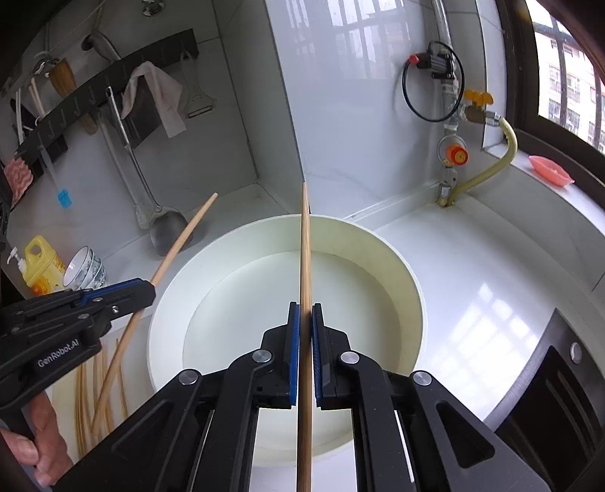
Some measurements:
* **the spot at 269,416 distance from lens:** 7.2 inches
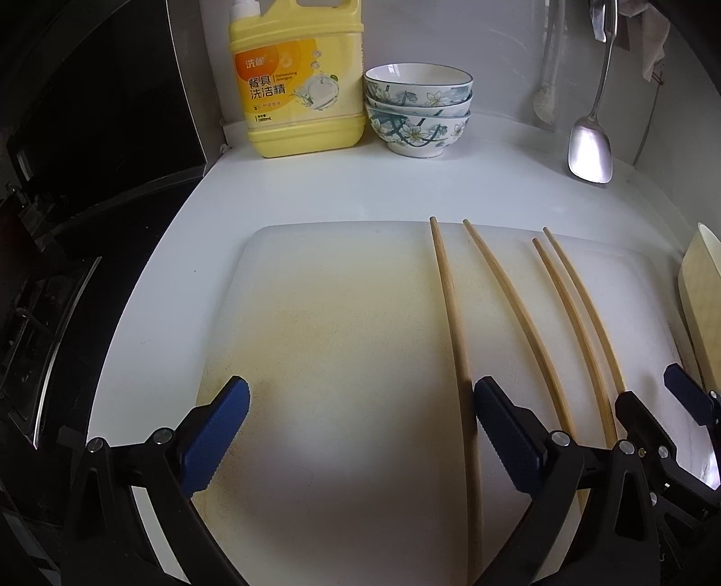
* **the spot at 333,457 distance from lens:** 4.0 inches
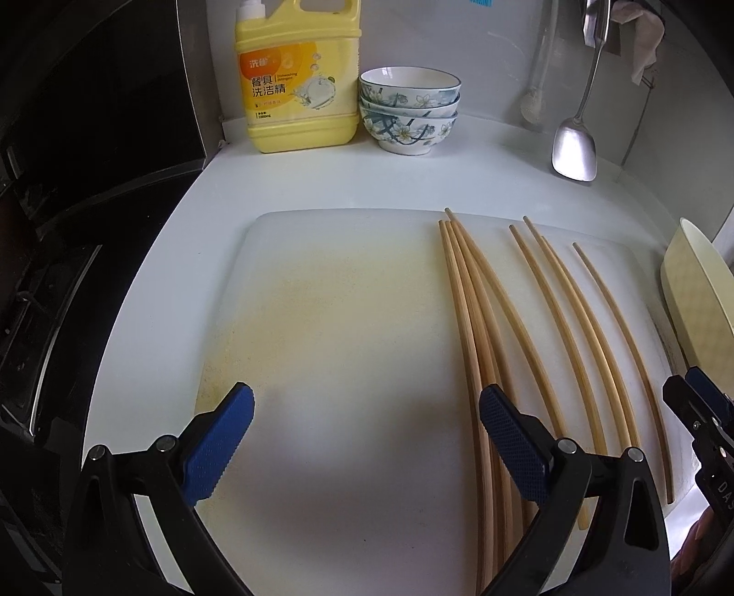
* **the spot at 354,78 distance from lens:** 9.3 inches
